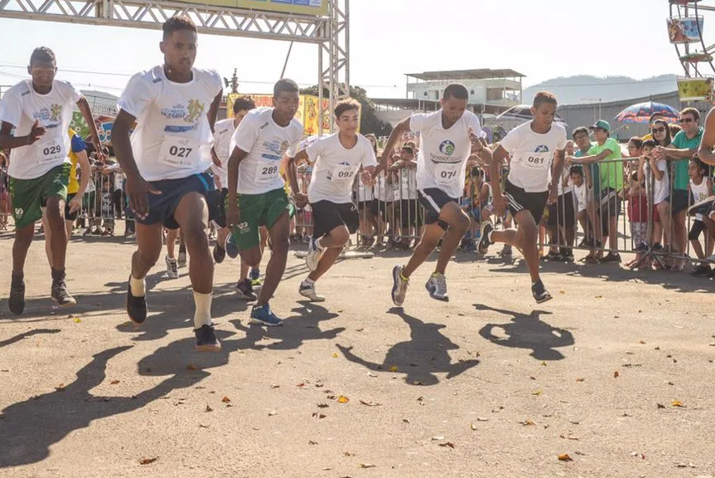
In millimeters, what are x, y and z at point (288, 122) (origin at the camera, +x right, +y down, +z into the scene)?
(-578, -979, 7372)

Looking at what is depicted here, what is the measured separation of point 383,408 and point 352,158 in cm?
408

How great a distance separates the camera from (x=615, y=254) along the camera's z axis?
461 inches

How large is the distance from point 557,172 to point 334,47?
32.3 ft

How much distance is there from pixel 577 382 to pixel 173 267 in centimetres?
636

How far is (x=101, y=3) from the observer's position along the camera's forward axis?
1544 cm

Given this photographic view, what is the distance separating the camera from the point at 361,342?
610cm

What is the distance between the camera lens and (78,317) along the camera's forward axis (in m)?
7.04

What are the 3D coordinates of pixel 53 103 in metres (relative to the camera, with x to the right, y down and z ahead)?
(-2.54, -1.13, 7.25)

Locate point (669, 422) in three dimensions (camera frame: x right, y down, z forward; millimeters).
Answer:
(1414, 831, 4125)

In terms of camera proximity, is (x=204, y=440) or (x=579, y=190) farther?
(x=579, y=190)

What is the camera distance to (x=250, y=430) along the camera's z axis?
12.8 feet

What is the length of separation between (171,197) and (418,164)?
3122 mm

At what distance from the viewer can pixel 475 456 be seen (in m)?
3.61

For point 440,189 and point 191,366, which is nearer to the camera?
point 191,366

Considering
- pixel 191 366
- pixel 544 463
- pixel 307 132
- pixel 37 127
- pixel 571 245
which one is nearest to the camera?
pixel 544 463

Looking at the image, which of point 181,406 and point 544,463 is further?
point 181,406

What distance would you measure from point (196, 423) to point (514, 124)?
62178 millimetres

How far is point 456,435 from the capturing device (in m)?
3.90

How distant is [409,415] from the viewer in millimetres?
4217

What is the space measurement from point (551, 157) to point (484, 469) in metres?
5.64

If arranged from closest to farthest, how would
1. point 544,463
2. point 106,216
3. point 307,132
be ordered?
point 544,463
point 106,216
point 307,132

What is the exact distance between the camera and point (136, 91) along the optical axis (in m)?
5.39
